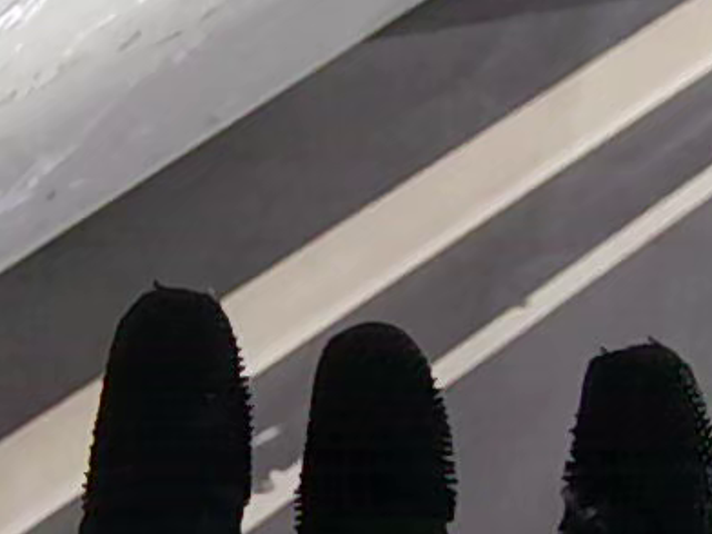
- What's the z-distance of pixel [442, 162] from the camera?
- 540 millimeters
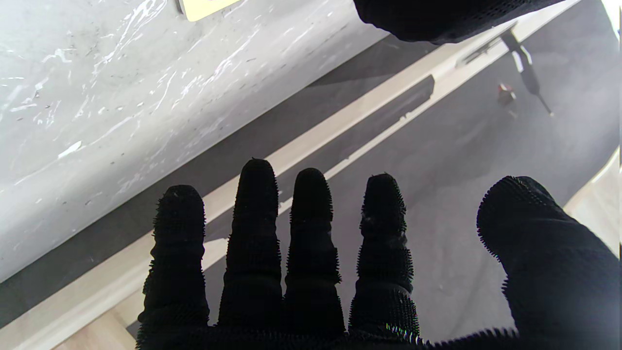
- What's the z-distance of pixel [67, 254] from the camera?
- 384 millimeters
